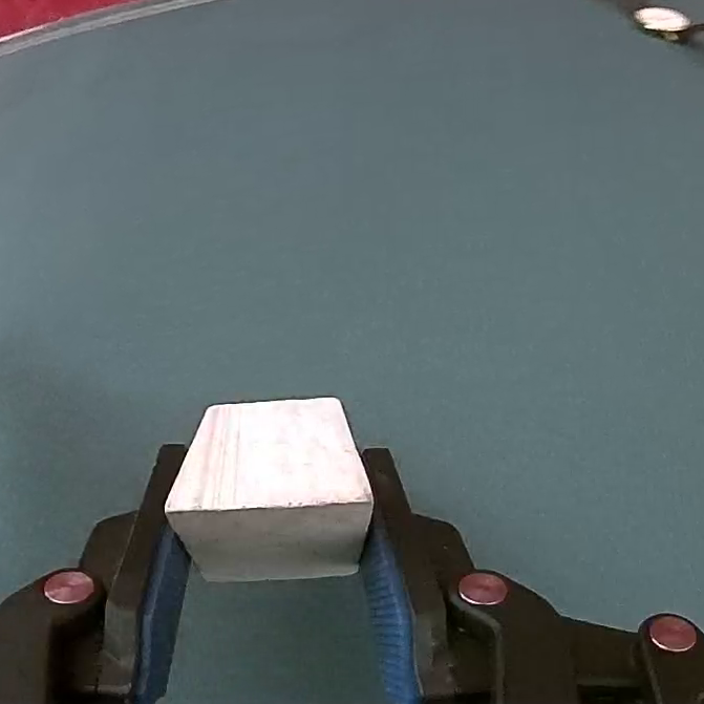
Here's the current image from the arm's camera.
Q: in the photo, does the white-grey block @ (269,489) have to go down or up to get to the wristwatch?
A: up
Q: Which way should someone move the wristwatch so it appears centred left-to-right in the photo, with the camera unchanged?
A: left
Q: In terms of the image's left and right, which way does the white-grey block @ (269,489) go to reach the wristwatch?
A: right
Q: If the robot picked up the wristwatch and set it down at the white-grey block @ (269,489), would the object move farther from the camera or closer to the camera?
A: closer
